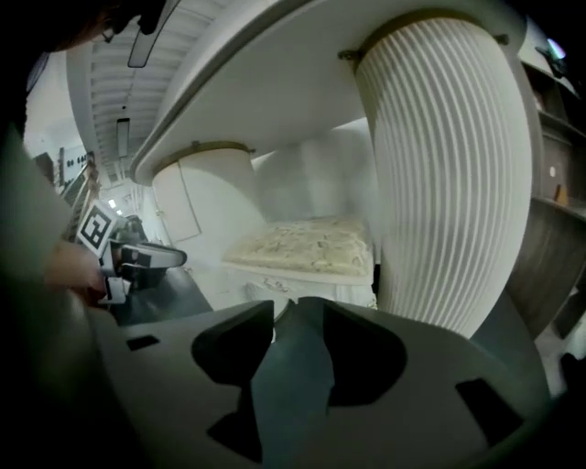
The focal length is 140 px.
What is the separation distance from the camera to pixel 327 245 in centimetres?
23.1

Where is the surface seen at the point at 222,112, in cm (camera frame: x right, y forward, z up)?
(-14.9, 21.3, 25.0)

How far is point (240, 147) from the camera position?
436 millimetres

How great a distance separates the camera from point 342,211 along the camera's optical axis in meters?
0.67

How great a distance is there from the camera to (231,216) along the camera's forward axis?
1.419 feet

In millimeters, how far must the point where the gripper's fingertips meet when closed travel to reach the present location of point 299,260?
118

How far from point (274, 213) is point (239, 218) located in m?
0.37

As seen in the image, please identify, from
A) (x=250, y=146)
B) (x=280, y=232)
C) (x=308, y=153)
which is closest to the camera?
(x=280, y=232)

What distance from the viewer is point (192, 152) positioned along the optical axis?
314mm

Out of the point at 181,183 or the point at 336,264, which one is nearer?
the point at 336,264

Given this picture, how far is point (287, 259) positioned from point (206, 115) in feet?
1.09

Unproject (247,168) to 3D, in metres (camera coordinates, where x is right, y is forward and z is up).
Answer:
(-0.178, 0.477, 0.243)

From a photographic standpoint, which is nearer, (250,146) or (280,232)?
(280,232)

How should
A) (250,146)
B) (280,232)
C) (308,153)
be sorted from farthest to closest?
(308,153)
(250,146)
(280,232)

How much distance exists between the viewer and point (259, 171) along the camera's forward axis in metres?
0.75

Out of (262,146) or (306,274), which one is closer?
(306,274)

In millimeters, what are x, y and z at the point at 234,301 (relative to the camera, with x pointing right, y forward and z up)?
(-220, 451, -253)

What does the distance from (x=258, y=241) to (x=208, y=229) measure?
0.611ft

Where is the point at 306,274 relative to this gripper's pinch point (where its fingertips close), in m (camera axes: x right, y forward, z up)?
(0.025, 0.106, -0.013)

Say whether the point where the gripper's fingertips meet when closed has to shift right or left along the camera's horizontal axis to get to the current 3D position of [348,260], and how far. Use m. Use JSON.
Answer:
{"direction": "right", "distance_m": 0.085}

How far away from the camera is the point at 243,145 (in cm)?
44.5

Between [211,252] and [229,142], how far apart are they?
0.36 metres

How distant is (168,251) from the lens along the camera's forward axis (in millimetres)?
184

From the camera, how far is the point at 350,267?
186 mm

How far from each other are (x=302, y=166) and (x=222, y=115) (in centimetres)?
51.4

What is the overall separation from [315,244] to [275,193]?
0.59m
